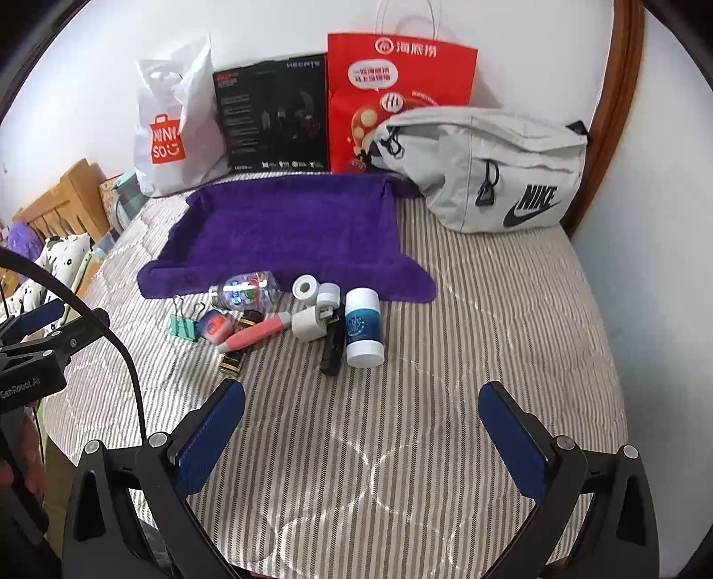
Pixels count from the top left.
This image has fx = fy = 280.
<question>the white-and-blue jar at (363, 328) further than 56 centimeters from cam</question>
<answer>No.</answer>
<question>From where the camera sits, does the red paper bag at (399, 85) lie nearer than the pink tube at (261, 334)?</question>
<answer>No.</answer>
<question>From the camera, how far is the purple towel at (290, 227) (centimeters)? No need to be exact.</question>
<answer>38</answer>
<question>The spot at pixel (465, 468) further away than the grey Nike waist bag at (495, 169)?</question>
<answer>No.</answer>
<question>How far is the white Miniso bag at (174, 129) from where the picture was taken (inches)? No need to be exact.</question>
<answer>13</answer>
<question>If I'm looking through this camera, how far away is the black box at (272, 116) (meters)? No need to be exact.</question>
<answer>0.39</answer>
